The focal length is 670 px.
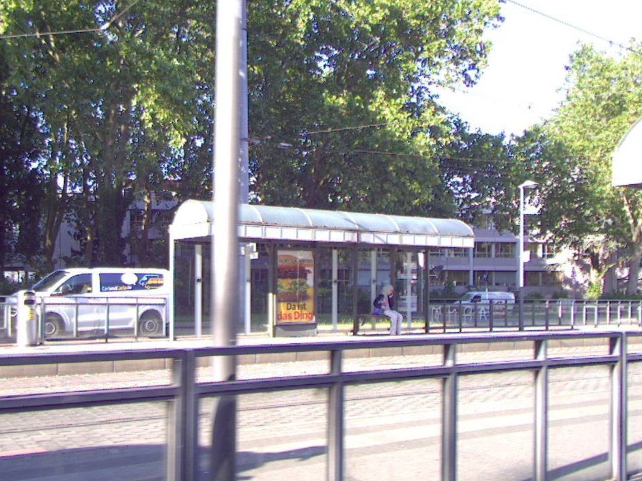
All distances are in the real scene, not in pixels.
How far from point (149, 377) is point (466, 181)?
32.0 m

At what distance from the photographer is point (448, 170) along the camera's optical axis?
4405cm

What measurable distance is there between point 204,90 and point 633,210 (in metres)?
57.8

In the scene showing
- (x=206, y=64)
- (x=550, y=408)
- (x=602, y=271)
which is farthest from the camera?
(x=602, y=271)

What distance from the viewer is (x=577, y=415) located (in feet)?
21.8

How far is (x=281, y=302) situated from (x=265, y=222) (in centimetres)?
298

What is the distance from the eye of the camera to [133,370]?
10999 mm

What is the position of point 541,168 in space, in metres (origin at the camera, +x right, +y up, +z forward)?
(17.20, 5.36, 57.73)

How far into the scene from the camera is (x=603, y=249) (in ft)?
261

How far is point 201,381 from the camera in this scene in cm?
1003

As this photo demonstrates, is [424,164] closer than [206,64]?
No

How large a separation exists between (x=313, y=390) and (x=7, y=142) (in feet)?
97.4

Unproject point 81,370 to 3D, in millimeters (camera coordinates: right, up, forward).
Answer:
(-3944, -2068, 10562)

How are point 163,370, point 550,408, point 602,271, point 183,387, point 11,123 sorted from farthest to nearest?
1. point 602,271
2. point 11,123
3. point 163,370
4. point 183,387
5. point 550,408

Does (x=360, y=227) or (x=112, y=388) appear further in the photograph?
(x=360, y=227)

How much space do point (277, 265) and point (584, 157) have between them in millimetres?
42743

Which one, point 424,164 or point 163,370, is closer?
point 163,370

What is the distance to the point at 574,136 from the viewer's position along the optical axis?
54.5 meters

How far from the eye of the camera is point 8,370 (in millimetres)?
9993

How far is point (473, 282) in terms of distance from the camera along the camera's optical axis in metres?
76.4

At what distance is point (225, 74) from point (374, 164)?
95.5 ft

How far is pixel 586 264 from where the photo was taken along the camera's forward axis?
8077 centimetres

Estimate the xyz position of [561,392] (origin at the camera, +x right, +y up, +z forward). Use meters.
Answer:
(2.63, -1.65, 8.00)
